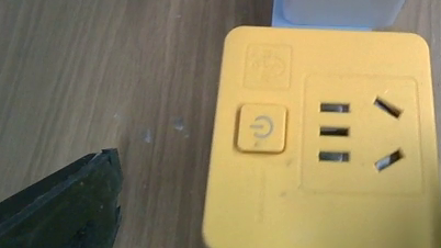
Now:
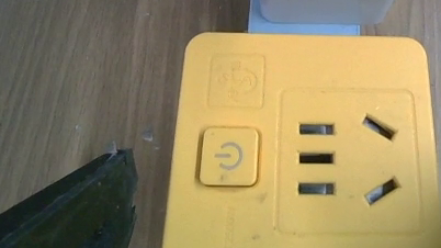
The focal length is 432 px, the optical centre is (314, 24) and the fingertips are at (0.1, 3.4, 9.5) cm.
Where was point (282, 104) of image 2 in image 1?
[306, 86]
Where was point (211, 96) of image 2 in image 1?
[246, 78]
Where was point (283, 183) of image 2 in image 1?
[306, 151]
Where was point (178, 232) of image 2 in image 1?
[219, 188]
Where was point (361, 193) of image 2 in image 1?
[372, 161]
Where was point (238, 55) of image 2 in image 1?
[269, 45]
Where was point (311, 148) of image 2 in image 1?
[330, 123]
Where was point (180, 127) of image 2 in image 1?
[220, 104]
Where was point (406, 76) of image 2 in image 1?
[411, 65]
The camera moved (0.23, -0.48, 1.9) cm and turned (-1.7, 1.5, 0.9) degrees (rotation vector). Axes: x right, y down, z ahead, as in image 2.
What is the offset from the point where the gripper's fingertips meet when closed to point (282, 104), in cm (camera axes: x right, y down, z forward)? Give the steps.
In image 1: (306, 86)
Lens distortion: small
Without the rotation = (306, 86) rotated by (1.7, -1.5, -0.9) degrees = (296, 73)
Parallax in y = 73 − 104 = -31 px
Pixels from centre = 73 − 24 = 49 px
Depth = (focal length × move down − pixels from centre × move ahead) / parallax = (432 × (-0.48) − 49 × 1.9) / (-31) = (-207.36 − 93.1) / (-31) = -300.46 / (-31) = 9.7 cm
Right of the camera = (x − centre x) × depth / focal length = (282 − 314) × 9.7 / 432 = -0.7 cm
Down from the camera = (y − centre y) × depth / focal length = (104 − 24) × 9.7 / 432 = 1.8 cm
Offset = (right, down, depth) − fingertips = (-0.7, 1.8, 9.7) − (0.1, 3.4, 9.5) = (-0.8, -1.6, 0.2) cm
Would the fingertips close on that exact spot? maybe
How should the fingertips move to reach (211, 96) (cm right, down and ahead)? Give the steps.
In image 1: (246, 78)
Lens distortion: small
Without the rotation = (246, 78) rotated by (1.7, -1.5, -0.9) degrees = (235, 66)
Parallax in y = 66 − 96 = -30 px
Pixels from centre = 66 − 24 = 42 px
Depth = (focal length × move down − pixels from centre × move ahead) / parallax = (432 × (-0.48) − 42 × 1.9) / (-30) = (-207.36 − 79.8) / (-30) = -287.16 / (-30) = 9.6 cm
Right of the camera = (x − centre x) × depth / focal length = (211 − 314) × 9.6 / 432 = -2.3 cm
Down from the camera = (y − centre y) × depth / focal length = (96 − 24) × 9.6 / 432 = 1.6 cm
Offset = (right, down, depth) − fingertips = (-2.3, 1.6, 9.6) − (0.1, 3.4, 9.5) = (-2.4, -1.8, 0.1) cm
Would the fingertips close on that exact spot? maybe
